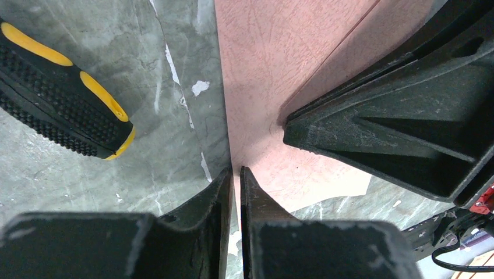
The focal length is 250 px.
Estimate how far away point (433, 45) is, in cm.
10.8
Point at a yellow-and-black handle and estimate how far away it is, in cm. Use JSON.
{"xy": [53, 97], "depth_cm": 7.6}
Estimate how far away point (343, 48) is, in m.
0.128
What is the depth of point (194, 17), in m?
0.099
